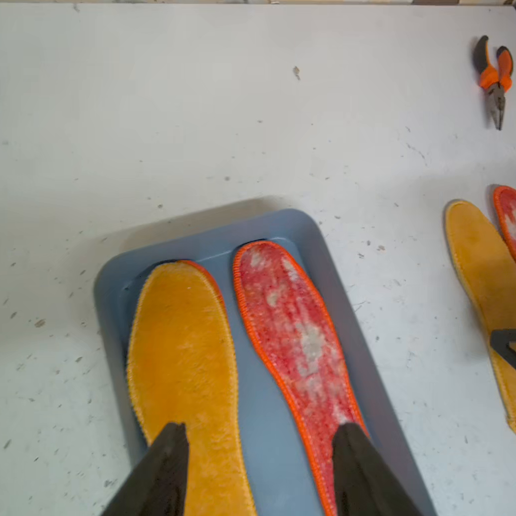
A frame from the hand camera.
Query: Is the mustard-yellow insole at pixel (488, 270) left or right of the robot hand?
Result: right
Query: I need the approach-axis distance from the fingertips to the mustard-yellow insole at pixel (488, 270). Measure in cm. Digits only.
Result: 24.6
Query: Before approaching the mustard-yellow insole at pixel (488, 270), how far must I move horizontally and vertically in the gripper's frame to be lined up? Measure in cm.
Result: 24.2 to the right, 9.2 down
